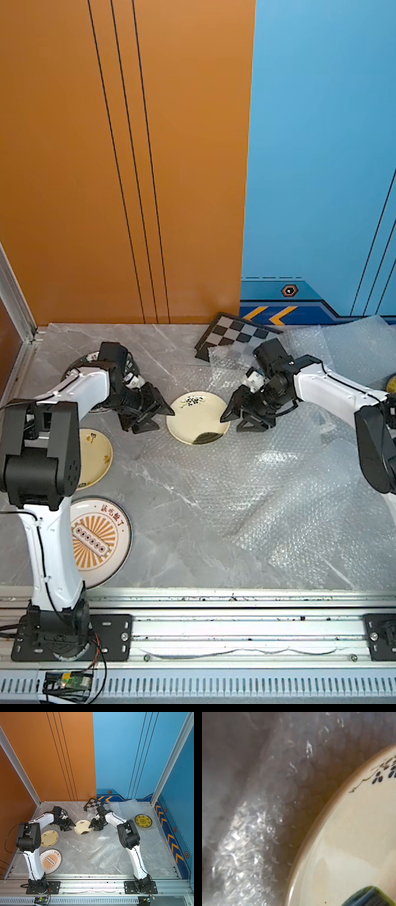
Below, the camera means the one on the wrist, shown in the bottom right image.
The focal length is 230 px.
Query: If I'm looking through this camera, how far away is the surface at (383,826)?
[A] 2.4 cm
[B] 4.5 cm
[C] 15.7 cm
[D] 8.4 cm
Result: [C]
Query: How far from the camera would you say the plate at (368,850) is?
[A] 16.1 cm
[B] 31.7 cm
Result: [A]
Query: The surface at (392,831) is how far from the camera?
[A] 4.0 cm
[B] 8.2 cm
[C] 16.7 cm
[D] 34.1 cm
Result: [C]
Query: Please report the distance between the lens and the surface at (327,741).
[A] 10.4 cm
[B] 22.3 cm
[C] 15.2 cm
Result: [A]
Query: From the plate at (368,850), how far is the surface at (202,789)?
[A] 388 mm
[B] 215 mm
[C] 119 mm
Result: [C]
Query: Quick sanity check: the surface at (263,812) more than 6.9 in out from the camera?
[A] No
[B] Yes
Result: [A]
